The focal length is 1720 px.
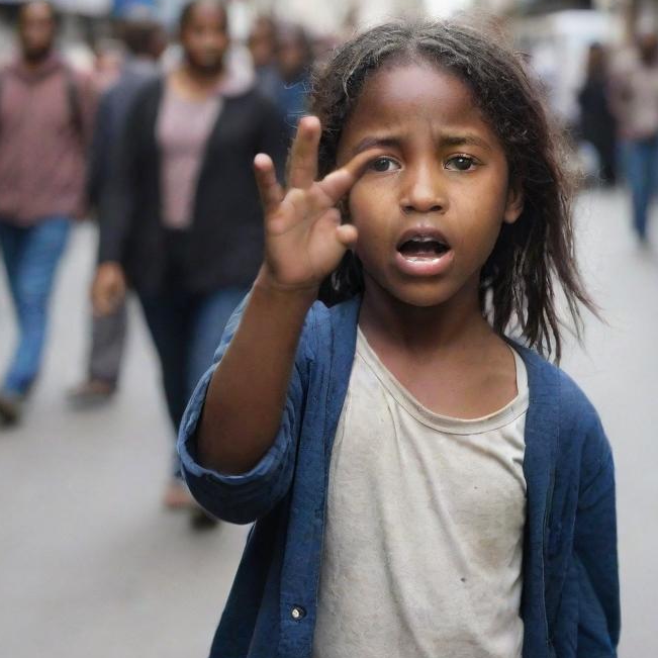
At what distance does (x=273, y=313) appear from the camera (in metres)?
2.01

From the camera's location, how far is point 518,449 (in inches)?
90.0

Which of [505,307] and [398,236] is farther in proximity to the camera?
[505,307]

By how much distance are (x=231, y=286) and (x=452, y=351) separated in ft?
12.8

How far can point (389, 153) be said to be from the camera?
2.23 m

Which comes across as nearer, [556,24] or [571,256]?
[571,256]

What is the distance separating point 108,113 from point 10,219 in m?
1.39

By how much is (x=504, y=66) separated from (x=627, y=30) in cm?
3509

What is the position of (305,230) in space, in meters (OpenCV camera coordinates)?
(-0.03, -0.11, 2.00)

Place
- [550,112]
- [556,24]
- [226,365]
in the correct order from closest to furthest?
[226,365] → [550,112] → [556,24]

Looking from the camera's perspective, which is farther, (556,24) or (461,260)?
(556,24)

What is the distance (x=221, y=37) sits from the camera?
20.8ft

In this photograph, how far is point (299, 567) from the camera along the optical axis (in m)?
2.20

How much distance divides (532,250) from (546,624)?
0.59 meters

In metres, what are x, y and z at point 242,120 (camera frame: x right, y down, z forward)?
(-0.32, -0.76, 6.28)

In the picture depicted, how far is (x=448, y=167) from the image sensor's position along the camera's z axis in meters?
2.25

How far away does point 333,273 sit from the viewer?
251 centimetres

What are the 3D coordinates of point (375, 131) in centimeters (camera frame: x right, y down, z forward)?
(6, -26, 225)

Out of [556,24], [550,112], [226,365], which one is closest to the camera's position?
[226,365]

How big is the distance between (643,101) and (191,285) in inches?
440

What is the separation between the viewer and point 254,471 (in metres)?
2.08

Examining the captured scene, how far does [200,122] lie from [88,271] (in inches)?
404

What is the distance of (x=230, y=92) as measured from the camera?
6350mm
